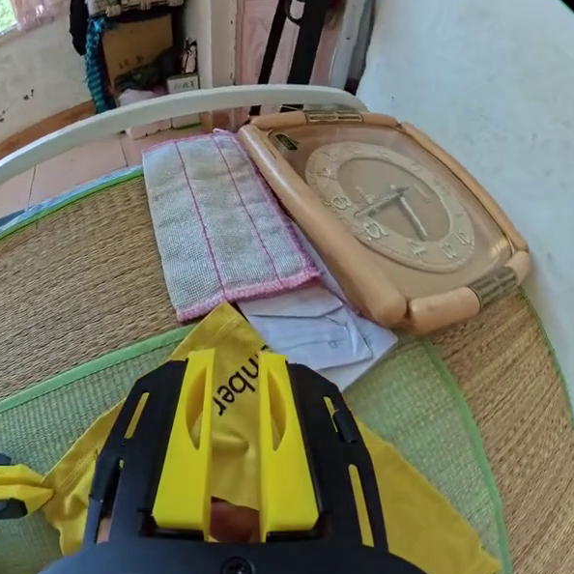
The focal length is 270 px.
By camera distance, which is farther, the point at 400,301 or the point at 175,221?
the point at 175,221

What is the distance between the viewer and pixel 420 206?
0.458 metres

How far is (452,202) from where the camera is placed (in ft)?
1.593

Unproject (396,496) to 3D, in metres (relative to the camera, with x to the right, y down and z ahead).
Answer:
(0.136, 0.220, 0.232)

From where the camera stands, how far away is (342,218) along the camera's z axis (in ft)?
1.275

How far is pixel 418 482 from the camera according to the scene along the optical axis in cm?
24.4

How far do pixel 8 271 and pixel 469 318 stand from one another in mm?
672

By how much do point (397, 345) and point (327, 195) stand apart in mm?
236

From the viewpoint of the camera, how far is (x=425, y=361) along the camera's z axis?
1.093ft

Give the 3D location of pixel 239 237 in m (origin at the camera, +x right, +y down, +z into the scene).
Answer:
(-0.062, -0.068, 0.365)

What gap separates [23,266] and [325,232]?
452 mm

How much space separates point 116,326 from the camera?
0.936ft

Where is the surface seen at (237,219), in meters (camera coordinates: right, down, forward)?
(-0.068, -0.097, 0.383)

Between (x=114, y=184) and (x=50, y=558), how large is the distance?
1.865 feet

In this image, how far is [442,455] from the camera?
268 mm

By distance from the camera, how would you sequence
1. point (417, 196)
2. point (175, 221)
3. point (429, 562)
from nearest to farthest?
point (429, 562), point (175, 221), point (417, 196)

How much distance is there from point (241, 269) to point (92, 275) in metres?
0.209

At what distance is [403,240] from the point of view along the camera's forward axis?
0.395m

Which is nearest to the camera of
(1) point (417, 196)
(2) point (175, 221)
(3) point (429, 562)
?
(3) point (429, 562)

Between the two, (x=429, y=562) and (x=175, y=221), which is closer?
(x=429, y=562)

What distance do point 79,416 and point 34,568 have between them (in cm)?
21.2

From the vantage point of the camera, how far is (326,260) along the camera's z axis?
34.3 centimetres

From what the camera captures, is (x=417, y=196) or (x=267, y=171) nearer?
(x=267, y=171)
